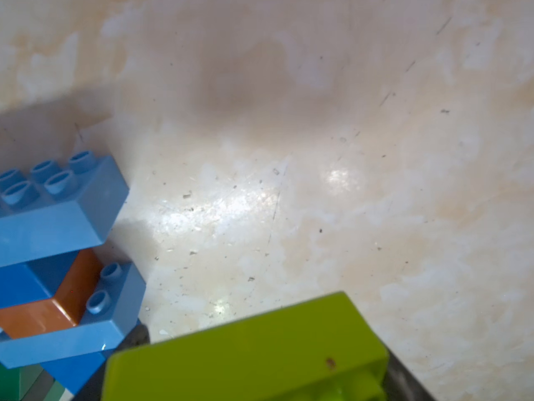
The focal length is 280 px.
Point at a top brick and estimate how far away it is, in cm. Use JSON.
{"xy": [13, 221], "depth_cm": 9.7}
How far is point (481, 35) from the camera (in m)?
0.106
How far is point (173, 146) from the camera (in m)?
0.121
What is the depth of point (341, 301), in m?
0.072
